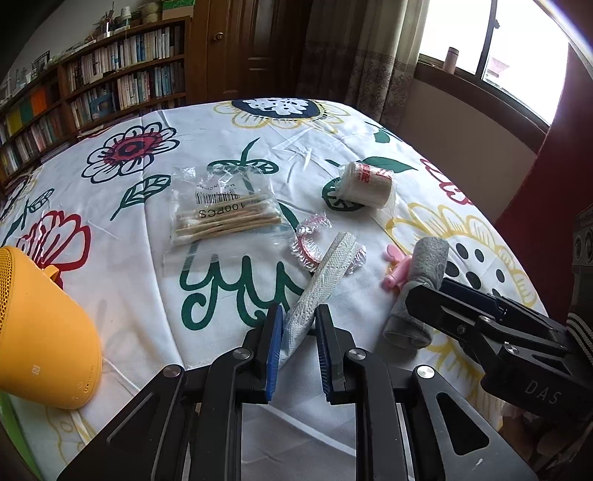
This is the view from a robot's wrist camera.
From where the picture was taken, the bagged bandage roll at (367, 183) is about 7.0 inches away.
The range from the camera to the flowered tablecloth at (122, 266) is 5.0 inches.
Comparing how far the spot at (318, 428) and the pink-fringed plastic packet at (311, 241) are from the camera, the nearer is the spot at (318, 428).
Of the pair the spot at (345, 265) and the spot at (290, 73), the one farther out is the spot at (290, 73).
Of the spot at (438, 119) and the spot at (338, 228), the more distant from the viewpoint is the spot at (438, 119).
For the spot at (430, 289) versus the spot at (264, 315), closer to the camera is the spot at (430, 289).
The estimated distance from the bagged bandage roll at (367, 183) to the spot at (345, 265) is 3.1 inches.
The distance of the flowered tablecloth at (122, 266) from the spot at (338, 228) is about 6.6 inches.
